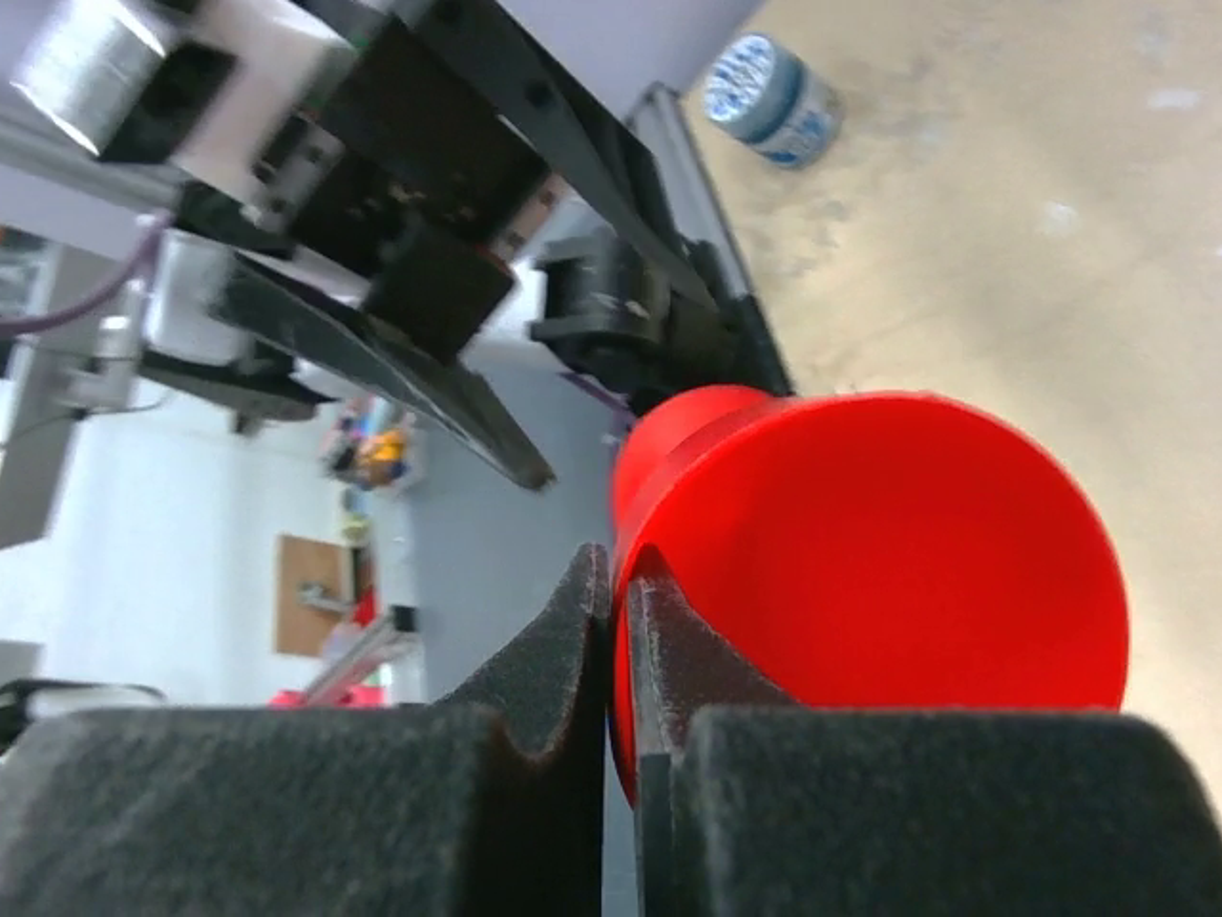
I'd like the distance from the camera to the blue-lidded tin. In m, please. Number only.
0.530
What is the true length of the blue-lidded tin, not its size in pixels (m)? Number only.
0.094
